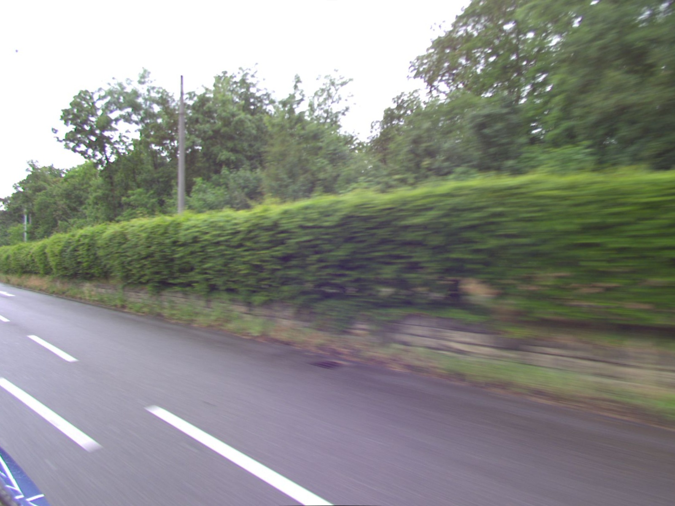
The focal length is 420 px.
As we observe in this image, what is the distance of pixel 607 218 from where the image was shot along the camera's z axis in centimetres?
457

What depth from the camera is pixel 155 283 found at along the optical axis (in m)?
12.6

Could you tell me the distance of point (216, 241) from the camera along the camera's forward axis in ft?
31.4

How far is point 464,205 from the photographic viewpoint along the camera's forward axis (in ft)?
18.2

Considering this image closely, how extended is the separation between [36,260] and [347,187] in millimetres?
18246

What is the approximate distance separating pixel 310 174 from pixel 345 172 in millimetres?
2282

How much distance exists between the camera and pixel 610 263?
463 centimetres

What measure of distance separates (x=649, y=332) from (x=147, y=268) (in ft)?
39.0

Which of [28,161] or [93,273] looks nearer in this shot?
[93,273]

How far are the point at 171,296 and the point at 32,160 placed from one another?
56454mm

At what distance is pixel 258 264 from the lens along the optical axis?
8.80 meters

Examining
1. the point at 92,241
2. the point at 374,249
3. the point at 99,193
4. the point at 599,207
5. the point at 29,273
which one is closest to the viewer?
the point at 599,207

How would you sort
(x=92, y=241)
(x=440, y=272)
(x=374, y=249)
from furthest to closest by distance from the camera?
1. (x=92, y=241)
2. (x=374, y=249)
3. (x=440, y=272)

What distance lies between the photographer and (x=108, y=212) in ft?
120

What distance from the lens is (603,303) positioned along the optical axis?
4.92m

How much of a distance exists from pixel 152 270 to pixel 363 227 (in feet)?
26.8

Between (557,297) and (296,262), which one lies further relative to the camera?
(296,262)

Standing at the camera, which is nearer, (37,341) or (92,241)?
(37,341)

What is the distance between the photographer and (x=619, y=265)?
15.1 ft

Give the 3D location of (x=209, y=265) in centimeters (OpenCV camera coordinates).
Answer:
(-310, 29, 1021)

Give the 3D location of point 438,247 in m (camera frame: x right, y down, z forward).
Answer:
(1.40, -0.07, 5.87)

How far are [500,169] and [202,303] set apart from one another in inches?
401

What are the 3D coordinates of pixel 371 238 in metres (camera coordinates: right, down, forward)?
(0.53, -0.22, 6.53)
